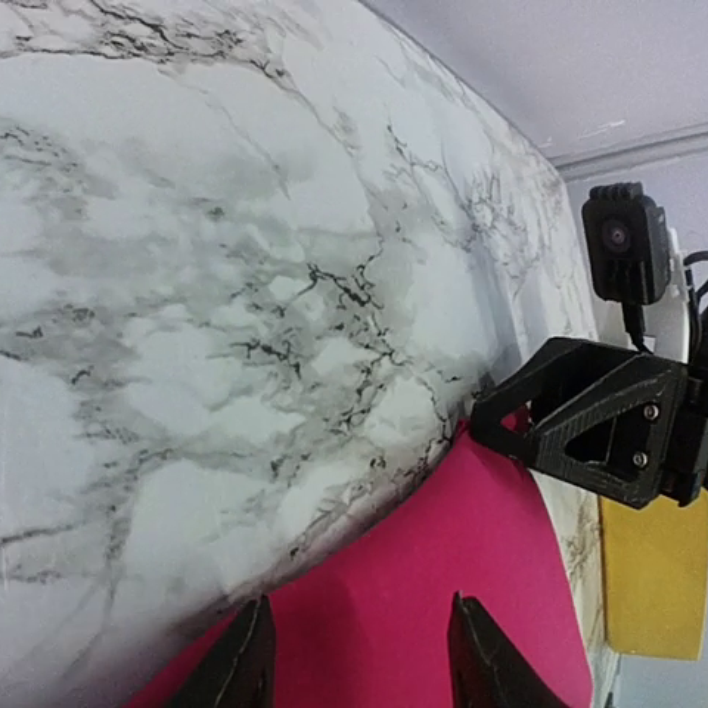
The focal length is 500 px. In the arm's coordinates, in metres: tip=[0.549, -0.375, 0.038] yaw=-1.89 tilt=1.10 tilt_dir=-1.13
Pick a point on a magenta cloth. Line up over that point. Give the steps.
Magenta cloth: at (362, 623)
Spot straight below the gripper: (296, 610)
Offset right in the picture ≈ 0.019 m
Offset up in the picture ≈ -0.007 m
Picture right, in the arm's axes = (cos(yaw), sin(yaw)) = (cos(-1.89), sin(-1.89)) = (-0.314, -0.949)
Picture up, in the arm's axes = (-sin(yaw), cos(yaw)) = (0.949, -0.314)
Move = offset right × picture right + offset up × picture up = 0.019 × (-0.314, -0.949) + (-0.007) × (0.949, -0.314) = (-0.013, -0.016) m
Target = tip + move = (0.549, -0.375) + (-0.013, -0.016) = (0.536, -0.391) m
Distance to move = √((-0.013)² + (-0.016)²) = 0.021 m
Lined up already (within 0.02 m)? 0.021 ≥ 0.02, so no
